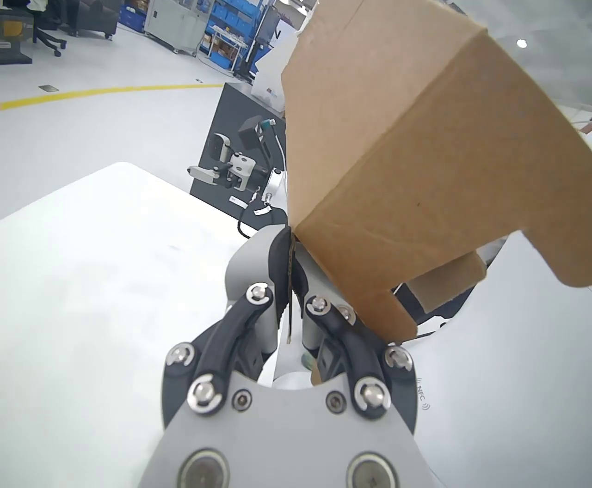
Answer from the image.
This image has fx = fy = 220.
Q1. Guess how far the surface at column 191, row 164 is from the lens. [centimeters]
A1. 201 centimeters or so.

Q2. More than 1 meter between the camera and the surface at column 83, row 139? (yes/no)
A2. Yes.

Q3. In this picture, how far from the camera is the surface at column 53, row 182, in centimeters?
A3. 117 centimeters, roughly.

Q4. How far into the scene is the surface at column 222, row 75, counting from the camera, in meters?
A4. Approximately 5.16 meters.

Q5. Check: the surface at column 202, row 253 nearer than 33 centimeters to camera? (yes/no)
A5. No.

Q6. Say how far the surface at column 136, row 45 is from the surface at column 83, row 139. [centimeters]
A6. That's roughly 354 centimeters.

